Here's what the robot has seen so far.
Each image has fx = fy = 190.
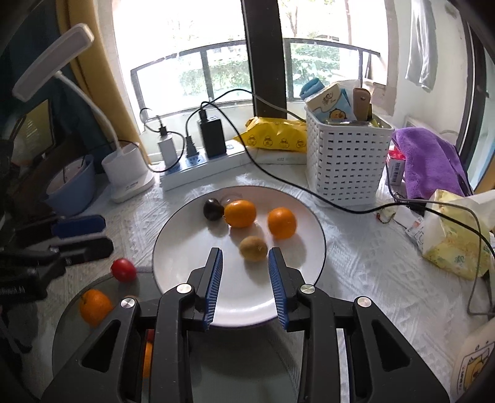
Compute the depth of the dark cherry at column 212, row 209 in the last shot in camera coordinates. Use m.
0.232 metres
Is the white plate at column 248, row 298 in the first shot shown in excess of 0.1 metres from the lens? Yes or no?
yes
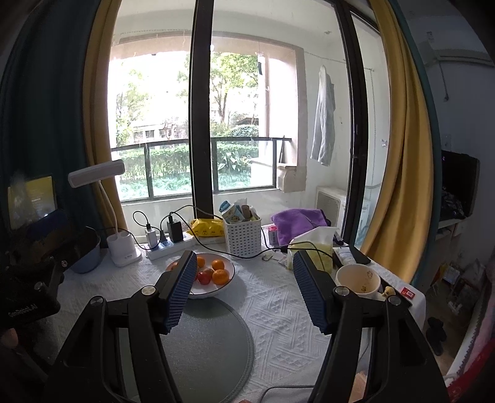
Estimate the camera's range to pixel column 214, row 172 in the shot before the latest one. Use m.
0.338 metres
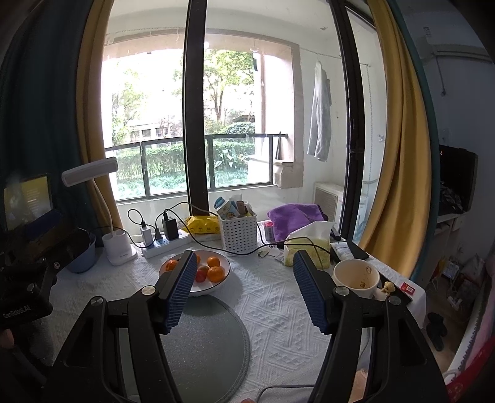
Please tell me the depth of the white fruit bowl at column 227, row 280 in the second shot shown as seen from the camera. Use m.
0.421 metres
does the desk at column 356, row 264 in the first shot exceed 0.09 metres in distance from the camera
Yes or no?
yes
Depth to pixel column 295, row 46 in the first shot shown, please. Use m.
1.256 metres
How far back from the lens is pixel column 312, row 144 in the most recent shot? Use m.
1.714 metres
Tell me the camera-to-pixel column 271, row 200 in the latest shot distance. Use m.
2.323 metres
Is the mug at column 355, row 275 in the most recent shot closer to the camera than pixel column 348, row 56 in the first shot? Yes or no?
yes
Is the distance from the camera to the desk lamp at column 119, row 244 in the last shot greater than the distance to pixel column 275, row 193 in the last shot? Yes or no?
no
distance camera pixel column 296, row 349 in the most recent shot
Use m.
0.242 metres
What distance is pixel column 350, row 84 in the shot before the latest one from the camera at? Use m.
0.776 metres
